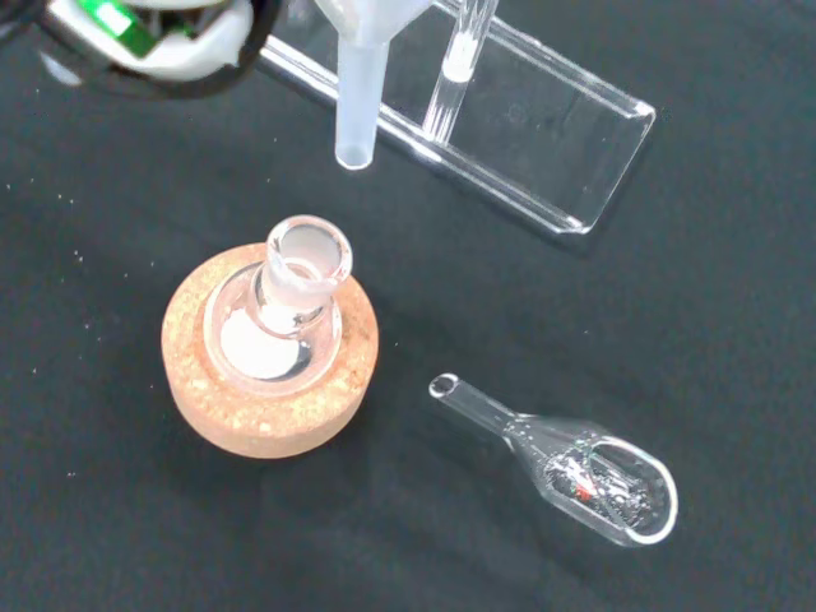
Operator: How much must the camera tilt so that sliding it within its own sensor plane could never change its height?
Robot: 30°
